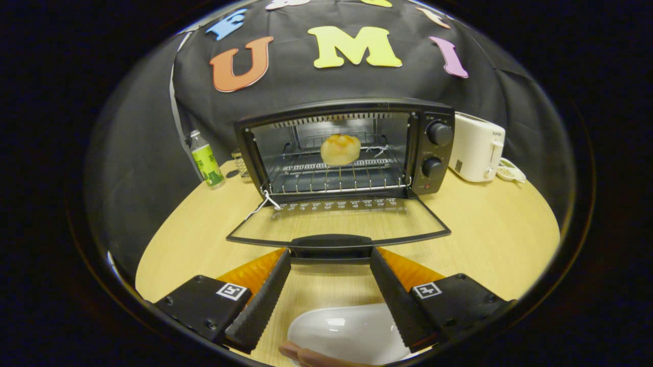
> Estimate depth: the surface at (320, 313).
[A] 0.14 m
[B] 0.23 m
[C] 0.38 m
A
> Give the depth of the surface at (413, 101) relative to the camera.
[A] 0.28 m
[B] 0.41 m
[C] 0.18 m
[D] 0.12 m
C
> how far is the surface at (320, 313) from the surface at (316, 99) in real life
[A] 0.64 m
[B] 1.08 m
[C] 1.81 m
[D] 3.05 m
A
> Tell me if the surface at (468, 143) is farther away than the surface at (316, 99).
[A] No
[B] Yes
A
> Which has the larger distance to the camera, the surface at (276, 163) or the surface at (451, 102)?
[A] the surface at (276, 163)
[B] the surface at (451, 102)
B
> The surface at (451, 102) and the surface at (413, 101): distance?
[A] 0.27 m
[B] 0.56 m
B
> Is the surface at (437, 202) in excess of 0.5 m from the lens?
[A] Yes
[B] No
B
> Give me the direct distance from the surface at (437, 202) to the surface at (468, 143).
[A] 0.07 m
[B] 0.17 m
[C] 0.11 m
B
